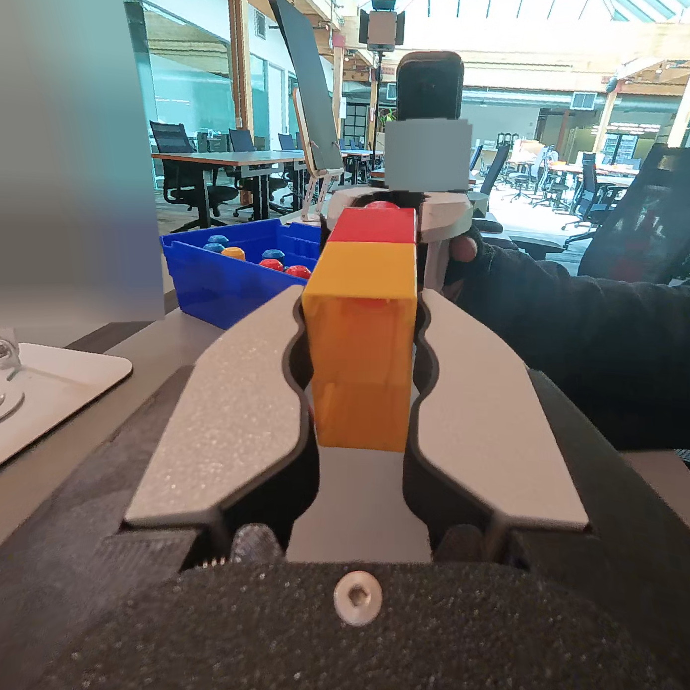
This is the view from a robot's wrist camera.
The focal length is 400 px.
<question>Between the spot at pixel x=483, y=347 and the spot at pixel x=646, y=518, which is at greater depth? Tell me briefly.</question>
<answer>Farther: the spot at pixel x=483, y=347</answer>
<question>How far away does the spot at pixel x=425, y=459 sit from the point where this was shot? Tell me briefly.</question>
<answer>Estimated at 72 mm.</answer>
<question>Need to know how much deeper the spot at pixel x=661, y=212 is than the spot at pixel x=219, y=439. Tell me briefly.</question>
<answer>Just about 903 mm.</answer>
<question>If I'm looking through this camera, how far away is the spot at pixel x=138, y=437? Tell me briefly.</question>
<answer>Roughly 77 mm.</answer>
